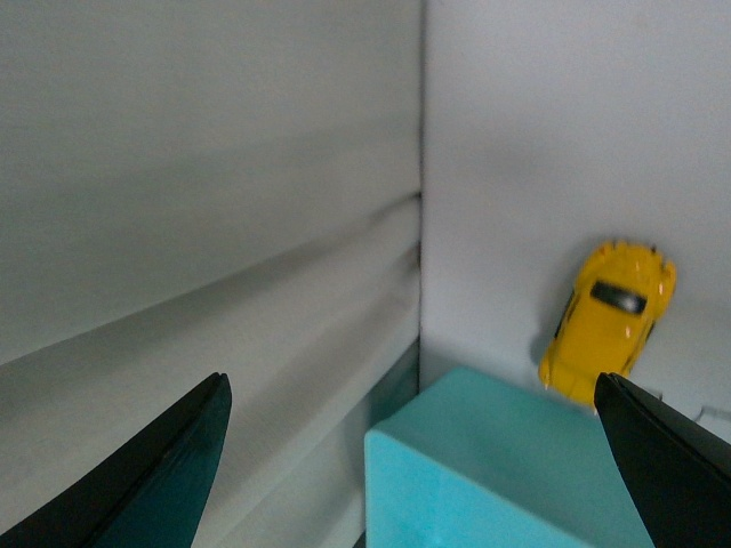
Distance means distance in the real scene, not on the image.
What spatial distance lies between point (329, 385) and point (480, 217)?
0.171 metres

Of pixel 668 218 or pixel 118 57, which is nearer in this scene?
pixel 118 57

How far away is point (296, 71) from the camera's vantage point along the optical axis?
0.239m

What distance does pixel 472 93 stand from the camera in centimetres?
34.3

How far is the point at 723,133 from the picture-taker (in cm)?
24.9

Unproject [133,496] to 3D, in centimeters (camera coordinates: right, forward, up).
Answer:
(-3.3, 6.5, -3.1)

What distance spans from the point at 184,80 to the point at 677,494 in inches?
8.41

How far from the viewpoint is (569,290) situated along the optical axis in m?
0.303

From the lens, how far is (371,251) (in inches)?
14.63

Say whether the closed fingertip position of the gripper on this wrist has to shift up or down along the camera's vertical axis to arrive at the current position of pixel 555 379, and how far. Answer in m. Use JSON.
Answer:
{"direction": "down", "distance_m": 0.042}

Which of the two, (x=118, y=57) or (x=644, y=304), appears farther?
(x=644, y=304)

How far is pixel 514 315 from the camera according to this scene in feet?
1.116

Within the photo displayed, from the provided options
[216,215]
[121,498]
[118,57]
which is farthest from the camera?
[216,215]

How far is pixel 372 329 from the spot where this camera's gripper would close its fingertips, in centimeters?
28.0

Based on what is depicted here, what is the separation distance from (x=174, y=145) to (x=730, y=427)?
331 mm

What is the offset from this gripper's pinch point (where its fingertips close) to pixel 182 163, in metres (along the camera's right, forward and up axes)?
(-0.093, 0.108, 0.075)

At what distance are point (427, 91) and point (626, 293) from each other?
0.213 m

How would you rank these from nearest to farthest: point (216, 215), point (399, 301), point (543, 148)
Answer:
1. point (216, 215)
2. point (543, 148)
3. point (399, 301)

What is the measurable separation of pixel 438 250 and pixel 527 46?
160mm

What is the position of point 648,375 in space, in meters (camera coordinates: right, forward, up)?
(0.174, 0.277, -0.058)

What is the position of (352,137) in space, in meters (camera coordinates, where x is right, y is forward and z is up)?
(-0.008, 0.293, 0.092)

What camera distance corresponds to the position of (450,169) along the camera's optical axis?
35.1 centimetres

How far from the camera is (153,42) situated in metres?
0.180

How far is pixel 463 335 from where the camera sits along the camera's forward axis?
37.0 cm

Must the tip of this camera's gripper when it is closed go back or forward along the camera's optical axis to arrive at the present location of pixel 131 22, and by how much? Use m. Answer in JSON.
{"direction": "forward", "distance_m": 0.070}

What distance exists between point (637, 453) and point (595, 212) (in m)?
0.235
